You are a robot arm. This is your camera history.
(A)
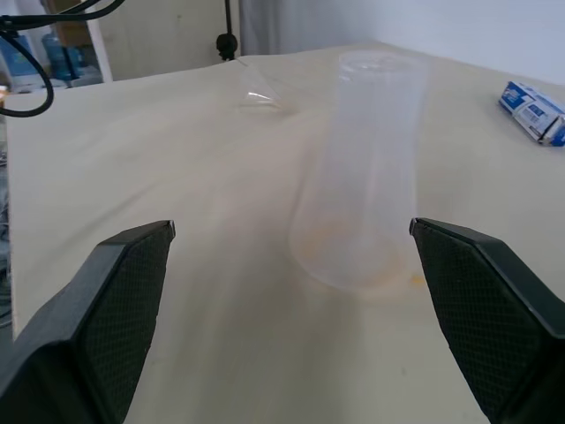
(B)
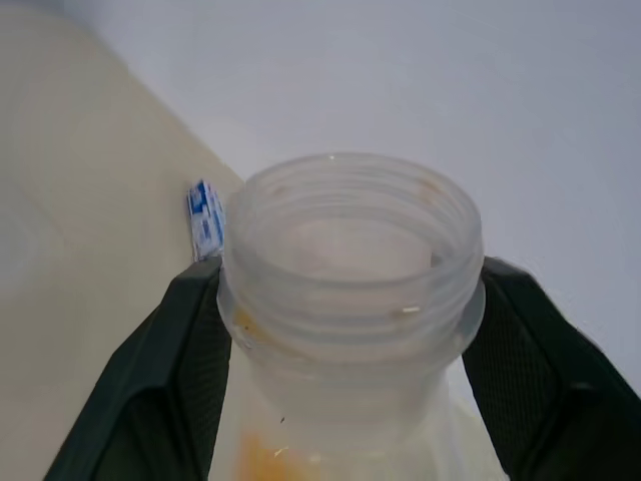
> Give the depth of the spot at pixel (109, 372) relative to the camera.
~6.1 centimetres
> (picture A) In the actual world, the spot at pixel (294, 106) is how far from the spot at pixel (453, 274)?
~45.4 centimetres
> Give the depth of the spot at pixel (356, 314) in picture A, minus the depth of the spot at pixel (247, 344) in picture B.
13.3 centimetres
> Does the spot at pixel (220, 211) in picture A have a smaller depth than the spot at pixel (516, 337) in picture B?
No
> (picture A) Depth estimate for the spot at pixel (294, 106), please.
~50.2 centimetres
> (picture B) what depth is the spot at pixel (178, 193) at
~54.5 centimetres
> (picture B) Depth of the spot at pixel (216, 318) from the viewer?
~7.4 centimetres
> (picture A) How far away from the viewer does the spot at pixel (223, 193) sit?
~32.1 centimetres
